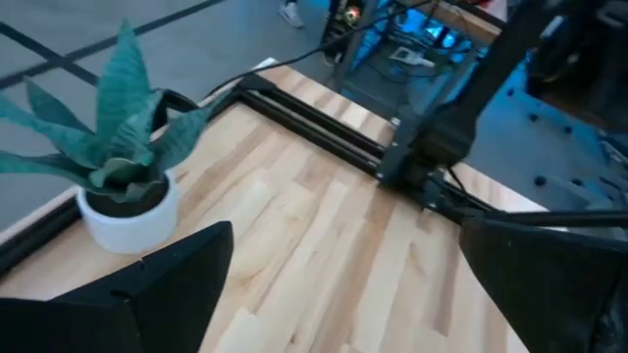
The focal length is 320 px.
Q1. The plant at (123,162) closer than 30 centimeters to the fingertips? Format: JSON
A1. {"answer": true}

